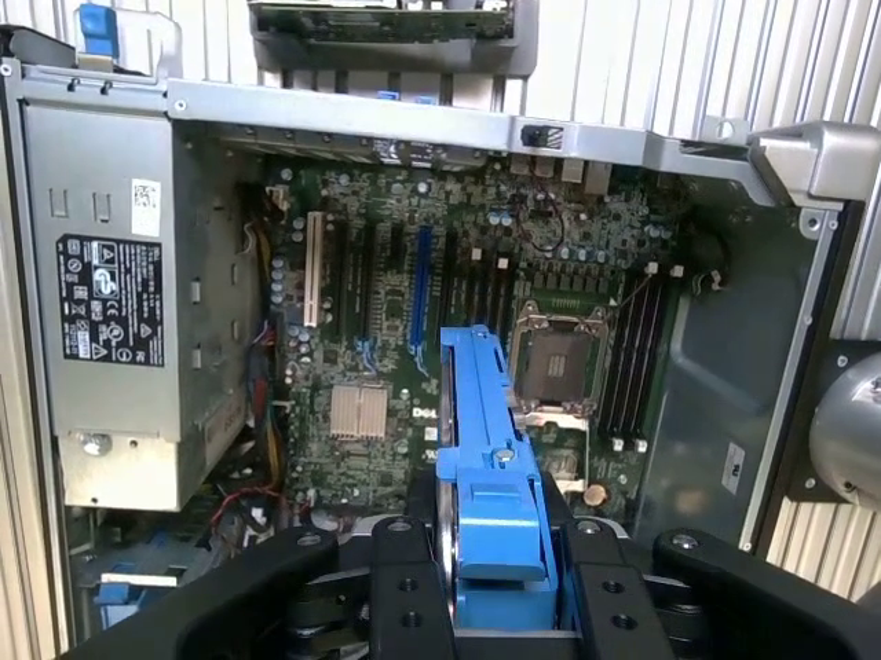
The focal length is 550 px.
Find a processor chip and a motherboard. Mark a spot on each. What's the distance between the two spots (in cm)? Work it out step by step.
Processor chip: at (555, 374), depth ≈ 44.5 cm
Motherboard: at (390, 255), depth ≈ 41.1 cm
Offset in the image plane ≈ 16.1 cm
Depth offset = 44.5 − 41.1 = 3.4 cm
Distance = √(offset in the image plane² + depth offset²) = √(16.1² + 3.4²) = 16.5 cm
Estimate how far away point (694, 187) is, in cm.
35.2
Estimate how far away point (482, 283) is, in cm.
42.1
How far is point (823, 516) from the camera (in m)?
0.523
